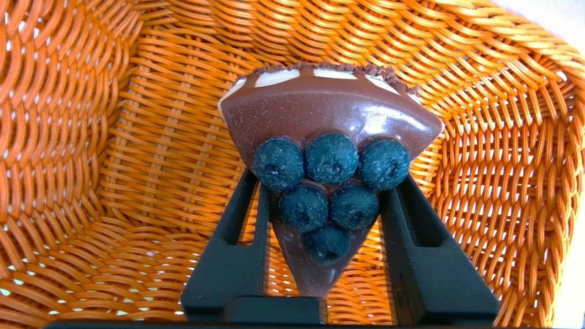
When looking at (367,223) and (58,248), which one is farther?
(58,248)

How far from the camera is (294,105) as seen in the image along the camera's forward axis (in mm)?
81

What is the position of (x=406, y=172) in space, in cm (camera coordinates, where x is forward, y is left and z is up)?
(8.5, -3.2, -0.2)

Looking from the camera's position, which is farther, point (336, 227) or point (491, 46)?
point (491, 46)

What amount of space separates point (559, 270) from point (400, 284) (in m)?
0.145

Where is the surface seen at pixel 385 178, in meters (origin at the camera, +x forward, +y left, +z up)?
(0.084, -0.025, -0.003)

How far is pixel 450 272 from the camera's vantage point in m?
0.065

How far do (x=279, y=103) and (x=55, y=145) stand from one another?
122 mm

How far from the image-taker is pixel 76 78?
141mm

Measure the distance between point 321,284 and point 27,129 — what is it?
138 millimetres

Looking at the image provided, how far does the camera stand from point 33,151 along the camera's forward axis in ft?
0.421

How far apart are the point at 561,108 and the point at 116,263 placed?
254 millimetres

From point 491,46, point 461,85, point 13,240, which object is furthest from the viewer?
point 461,85

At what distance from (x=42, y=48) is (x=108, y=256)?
9.8 centimetres

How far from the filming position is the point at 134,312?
0.126 m

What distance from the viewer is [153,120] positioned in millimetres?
175

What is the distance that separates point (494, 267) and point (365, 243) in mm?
80

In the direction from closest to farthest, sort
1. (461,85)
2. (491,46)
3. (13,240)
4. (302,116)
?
1. (302,116)
2. (13,240)
3. (491,46)
4. (461,85)

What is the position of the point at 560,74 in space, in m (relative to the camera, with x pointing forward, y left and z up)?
(0.166, -0.150, 0.052)

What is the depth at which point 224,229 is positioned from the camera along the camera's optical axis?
7.7 cm

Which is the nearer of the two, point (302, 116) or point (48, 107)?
point (302, 116)

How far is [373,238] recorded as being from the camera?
8.63 inches

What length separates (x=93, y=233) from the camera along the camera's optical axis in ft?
0.510
